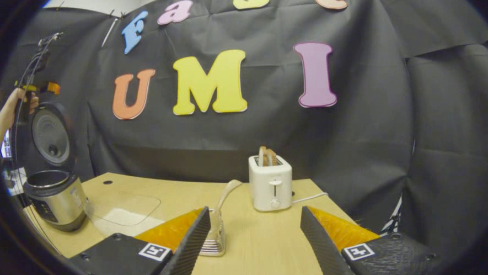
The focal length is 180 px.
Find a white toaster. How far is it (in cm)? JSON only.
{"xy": [271, 178], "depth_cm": 51.2}
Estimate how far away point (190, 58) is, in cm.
74.2
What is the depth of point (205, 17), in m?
0.71
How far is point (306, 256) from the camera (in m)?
0.31
